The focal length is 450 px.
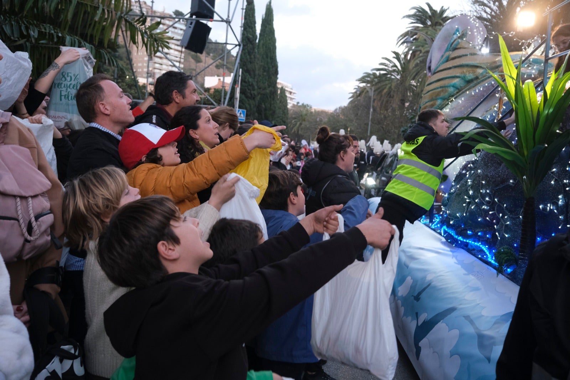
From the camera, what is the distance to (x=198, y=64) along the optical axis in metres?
76.2

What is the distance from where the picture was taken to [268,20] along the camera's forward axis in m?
40.1

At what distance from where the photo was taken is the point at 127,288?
2018mm

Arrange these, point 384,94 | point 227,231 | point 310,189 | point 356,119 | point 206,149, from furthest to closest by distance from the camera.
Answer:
point 356,119
point 384,94
point 310,189
point 206,149
point 227,231

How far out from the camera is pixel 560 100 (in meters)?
2.67

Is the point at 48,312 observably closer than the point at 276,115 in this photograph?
Yes

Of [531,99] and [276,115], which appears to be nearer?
[531,99]

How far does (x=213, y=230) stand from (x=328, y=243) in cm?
97

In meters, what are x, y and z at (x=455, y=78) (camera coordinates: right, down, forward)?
(2.58, -1.69, 6.86)

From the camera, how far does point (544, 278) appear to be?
4.42 feet

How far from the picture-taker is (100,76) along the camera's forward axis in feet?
10.3

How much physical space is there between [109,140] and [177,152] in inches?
17.8

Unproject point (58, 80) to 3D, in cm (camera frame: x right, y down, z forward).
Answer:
(-198, -95, 396)

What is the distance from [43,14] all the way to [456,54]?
18.8ft

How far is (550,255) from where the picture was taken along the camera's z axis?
4.42ft

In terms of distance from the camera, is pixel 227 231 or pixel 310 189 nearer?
pixel 227 231

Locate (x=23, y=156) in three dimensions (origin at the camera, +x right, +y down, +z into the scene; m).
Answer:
(-1.21, -0.16, 2.10)

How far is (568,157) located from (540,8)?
210 inches

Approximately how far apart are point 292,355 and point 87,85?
2223 mm

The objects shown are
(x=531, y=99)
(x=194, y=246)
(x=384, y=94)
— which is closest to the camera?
(x=194, y=246)

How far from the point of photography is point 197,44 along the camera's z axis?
11492 mm

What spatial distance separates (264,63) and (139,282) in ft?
124

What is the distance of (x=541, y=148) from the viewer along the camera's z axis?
2.77 metres
